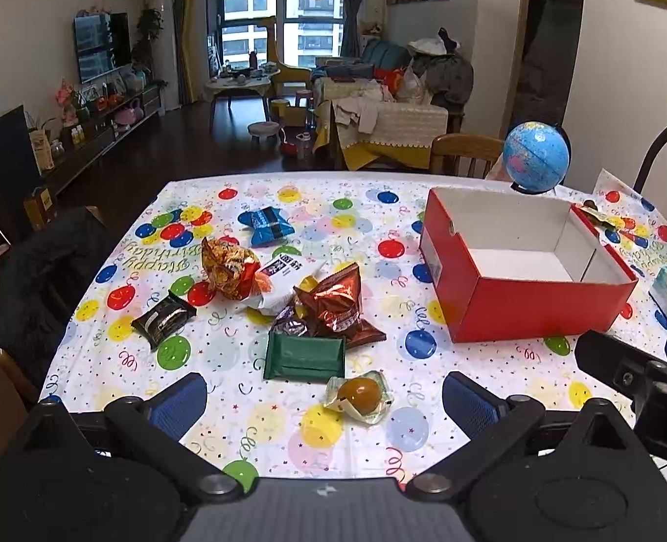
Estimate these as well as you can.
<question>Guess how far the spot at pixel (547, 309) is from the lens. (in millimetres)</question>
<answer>about 403 millimetres</answer>
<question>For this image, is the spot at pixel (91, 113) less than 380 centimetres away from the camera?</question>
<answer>yep</answer>
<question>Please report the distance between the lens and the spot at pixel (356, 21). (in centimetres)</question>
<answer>about 402.3 centimetres</answer>
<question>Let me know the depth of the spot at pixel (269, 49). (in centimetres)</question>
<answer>about 409.0 centimetres</answer>
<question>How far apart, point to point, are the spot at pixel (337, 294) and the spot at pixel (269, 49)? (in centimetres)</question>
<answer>about 476.2 centimetres</answer>
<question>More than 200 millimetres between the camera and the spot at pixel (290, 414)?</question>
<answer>yep</answer>
